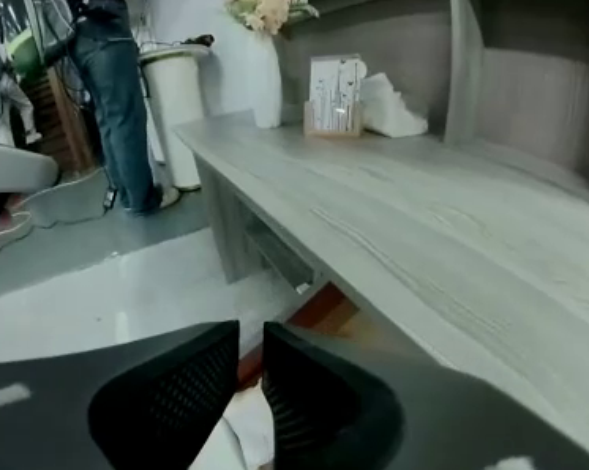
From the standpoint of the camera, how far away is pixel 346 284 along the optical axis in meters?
0.14

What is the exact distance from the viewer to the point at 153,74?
0.84m

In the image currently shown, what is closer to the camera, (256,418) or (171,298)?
(256,418)

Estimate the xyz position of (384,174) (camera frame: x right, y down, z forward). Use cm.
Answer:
(10.1, -6.5, 25.6)

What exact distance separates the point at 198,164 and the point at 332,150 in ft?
1.69

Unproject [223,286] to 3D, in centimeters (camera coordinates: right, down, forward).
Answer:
(-31.1, 23.4, 102.9)

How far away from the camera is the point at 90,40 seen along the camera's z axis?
50.5 cm

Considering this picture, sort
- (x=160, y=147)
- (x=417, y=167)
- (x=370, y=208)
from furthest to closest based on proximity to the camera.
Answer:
1. (x=160, y=147)
2. (x=417, y=167)
3. (x=370, y=208)

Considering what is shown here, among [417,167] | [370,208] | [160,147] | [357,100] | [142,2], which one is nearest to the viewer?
[370,208]

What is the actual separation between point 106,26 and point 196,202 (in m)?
0.88

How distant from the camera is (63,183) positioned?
1.47 metres

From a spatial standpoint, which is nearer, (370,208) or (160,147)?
(370,208)

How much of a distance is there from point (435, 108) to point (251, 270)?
2.905 ft

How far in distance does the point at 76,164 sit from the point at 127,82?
174.3cm

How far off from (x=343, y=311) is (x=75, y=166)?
2.71 m

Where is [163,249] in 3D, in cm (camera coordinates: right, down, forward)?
(-50.4, 6.8, 84.1)

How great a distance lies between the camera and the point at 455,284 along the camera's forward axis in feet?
0.42

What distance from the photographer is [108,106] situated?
68.8cm

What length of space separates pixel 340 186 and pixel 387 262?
0.11 metres

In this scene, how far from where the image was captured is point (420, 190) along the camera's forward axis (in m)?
0.22

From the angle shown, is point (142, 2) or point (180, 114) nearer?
point (180, 114)

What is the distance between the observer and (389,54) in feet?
1.43

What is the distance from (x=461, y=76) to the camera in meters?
0.27
